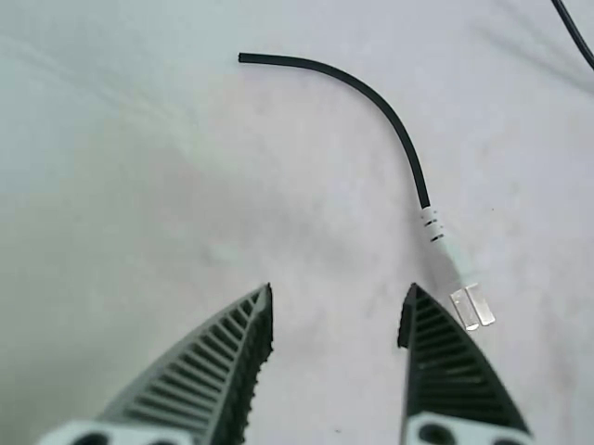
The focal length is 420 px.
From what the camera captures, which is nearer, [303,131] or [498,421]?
[498,421]

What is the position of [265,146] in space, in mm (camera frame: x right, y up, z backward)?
(-15, 36, -194)

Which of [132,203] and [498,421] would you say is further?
[132,203]

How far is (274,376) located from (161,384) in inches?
3.81

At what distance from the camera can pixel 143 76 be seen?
0.201 m

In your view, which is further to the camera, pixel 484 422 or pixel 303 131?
pixel 303 131

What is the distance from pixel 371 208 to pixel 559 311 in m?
0.091

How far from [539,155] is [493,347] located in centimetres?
9.0

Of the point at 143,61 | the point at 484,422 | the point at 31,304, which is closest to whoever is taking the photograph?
the point at 484,422

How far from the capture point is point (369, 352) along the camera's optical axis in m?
0.178

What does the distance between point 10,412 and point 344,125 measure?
7.49 inches

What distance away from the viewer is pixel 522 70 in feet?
0.659

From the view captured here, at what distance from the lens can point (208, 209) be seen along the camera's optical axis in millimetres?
189

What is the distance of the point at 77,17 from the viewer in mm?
208

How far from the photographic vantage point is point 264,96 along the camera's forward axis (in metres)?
0.199

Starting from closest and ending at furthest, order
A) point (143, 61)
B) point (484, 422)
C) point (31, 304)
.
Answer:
1. point (484, 422)
2. point (31, 304)
3. point (143, 61)

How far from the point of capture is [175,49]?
0.204 meters

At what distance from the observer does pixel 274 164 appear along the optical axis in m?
0.193

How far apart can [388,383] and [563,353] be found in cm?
7.5

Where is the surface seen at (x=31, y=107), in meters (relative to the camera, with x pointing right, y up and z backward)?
(-0.126, 0.055, -0.199)

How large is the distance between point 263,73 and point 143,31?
63 mm

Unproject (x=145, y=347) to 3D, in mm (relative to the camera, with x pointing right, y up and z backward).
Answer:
(-65, -52, -178)

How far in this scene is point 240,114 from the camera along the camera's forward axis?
197mm
